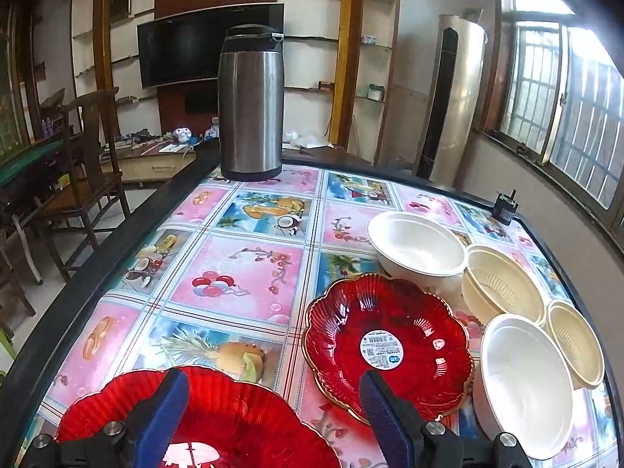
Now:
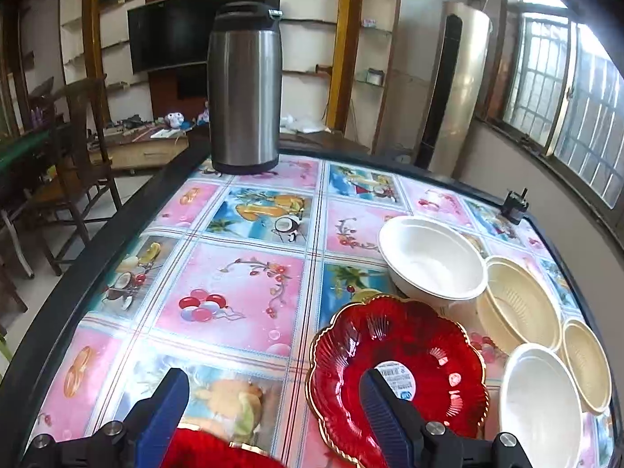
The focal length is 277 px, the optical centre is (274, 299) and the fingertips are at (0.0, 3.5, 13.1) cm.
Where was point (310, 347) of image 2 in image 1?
[306, 315]
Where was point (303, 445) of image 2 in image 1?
[300, 395]
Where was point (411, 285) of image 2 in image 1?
[396, 265]
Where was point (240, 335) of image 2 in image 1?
[245, 307]
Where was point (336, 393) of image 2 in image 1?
[329, 353]
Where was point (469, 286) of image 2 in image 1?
[449, 266]
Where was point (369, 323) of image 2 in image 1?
[359, 296]
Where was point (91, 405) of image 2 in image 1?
[108, 365]
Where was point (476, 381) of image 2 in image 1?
[459, 346]
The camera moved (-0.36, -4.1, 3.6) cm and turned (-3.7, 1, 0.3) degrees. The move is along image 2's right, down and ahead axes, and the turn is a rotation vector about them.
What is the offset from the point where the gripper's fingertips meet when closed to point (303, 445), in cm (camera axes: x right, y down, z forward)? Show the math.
In image 1: (300, 395)
Lens distortion: too large to triangulate
Estimated depth ≈ 18.3 cm
Right of the camera ≈ 2.1 cm
Down from the camera ≈ 10.8 cm
Offset = (right, down, depth) - fingertips = (2.1, 10.8, 18.3) - (0.0, 3.5, 13.1) = (2.1, 7.3, 5.2) cm
If I closed now, would that point be between the fingertips? no
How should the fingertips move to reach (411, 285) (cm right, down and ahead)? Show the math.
In image 1: (396, 265)
Lens distortion: large, but it has little effect on this depth
Corrected for the turn = (396, 265) rotated by (3.7, -1, -0.3) degrees = (391, 246)
Shift in y = 246 - 285 = -39 px
Pixels from centre = 246 - 299 = -53 px
Depth = (focal length * move down - pixels from centre * move ahead) / shift = (277 * (-4.1) - (-53) * 3.6) / (-39) = (-1135.7 - (-190.8)) / (-39) = -944.9 / (-39) = 24.2 cm
Right of the camera ≈ 13.1 cm
Down from the camera ≈ -1.3 cm
Offset = (right, down, depth) - fingertips = (13.1, -1.3, 24.2) - (0.0, 3.5, 13.1) = (13.1, -4.8, 11.1) cm
If I closed now, would that point be between the fingertips? no
